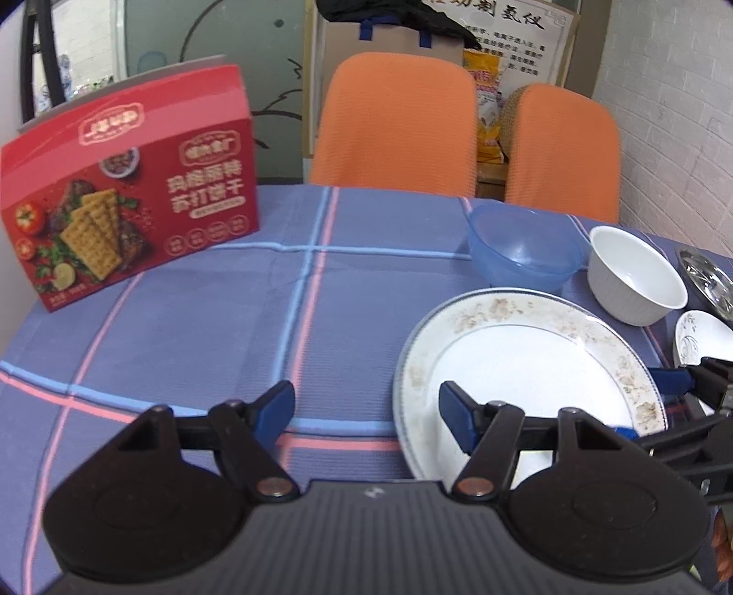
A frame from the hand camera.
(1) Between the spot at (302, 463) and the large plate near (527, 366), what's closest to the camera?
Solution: the spot at (302, 463)
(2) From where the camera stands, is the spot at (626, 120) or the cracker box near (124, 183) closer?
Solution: the cracker box near (124, 183)
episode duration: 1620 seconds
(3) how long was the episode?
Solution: 1620 seconds
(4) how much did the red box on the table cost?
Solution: can't tell from the photo
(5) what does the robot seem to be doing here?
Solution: handling dishes on a table
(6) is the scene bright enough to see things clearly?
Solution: yes, it's evenly lit and the things on the table are easy to make out.
